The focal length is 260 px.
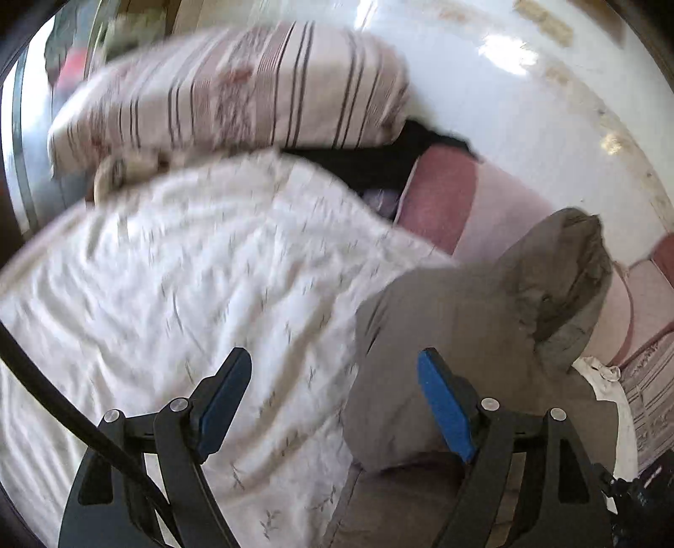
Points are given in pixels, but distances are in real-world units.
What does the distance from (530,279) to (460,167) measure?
0.254m

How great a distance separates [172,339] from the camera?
212 mm

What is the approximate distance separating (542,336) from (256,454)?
1.588 feet

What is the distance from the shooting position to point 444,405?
0.079m

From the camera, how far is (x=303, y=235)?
36.1 centimetres

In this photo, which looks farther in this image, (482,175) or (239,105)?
(482,175)

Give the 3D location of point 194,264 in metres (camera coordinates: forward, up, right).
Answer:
(0.281, 0.020, -0.170)

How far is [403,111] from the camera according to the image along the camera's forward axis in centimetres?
34.1

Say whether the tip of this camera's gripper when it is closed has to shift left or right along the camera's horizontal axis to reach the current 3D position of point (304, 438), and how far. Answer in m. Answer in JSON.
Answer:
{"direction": "left", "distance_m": 0.026}

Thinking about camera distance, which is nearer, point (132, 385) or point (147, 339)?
point (132, 385)

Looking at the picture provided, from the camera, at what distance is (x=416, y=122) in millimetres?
533

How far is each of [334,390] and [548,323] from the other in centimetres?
42.3

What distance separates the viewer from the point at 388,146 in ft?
1.444

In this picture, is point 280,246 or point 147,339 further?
point 280,246

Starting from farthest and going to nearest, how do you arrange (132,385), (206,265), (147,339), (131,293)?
(206,265), (131,293), (147,339), (132,385)

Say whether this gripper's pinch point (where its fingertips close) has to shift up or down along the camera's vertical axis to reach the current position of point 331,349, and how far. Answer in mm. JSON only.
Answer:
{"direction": "down", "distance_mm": 37}

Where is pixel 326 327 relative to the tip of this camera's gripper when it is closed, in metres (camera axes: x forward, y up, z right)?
(0.153, -0.016, -0.009)

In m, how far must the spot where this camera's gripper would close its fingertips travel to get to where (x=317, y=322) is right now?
0.153

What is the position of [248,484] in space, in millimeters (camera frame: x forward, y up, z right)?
(145, -156, -67)

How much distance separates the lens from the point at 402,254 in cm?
40.3

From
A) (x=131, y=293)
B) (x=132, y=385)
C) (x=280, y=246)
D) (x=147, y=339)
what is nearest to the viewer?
(x=132, y=385)

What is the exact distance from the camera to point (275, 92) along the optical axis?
11.95 inches

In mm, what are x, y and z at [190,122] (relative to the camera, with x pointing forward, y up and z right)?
(312, 256, -234)

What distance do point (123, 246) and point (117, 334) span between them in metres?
0.140

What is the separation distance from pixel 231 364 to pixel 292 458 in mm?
138

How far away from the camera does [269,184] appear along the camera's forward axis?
1.288ft

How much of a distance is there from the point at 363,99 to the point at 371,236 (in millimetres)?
221
